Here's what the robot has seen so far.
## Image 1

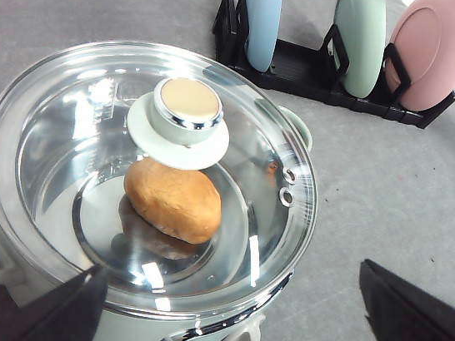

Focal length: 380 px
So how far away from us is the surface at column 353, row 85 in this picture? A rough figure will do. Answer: 61 centimeters
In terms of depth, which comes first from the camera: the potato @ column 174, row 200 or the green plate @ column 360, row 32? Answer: the potato
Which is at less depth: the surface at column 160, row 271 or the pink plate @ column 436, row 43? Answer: the surface at column 160, row 271
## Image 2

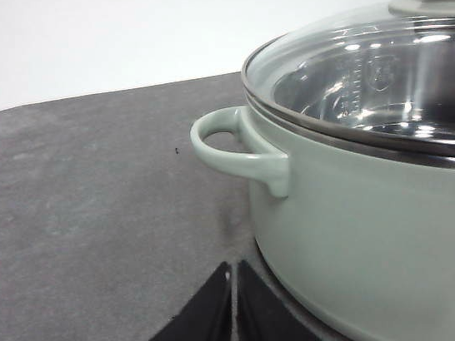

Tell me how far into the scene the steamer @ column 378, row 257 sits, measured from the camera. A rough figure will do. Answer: 16 centimeters
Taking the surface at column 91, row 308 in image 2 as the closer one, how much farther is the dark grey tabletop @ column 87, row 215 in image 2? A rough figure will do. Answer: 10 centimeters
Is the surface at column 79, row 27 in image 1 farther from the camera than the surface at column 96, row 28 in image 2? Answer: nope
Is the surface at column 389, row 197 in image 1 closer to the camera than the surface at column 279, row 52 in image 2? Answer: nope
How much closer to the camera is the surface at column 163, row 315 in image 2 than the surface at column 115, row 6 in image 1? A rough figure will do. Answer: 34 centimeters
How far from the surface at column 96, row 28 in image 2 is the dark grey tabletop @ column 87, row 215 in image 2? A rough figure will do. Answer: 42 centimeters
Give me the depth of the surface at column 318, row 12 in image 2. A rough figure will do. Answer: 70 centimeters
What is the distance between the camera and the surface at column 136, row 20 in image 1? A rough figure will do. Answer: 60 centimeters
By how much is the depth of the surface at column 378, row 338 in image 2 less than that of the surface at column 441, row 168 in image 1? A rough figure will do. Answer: 45 centimeters
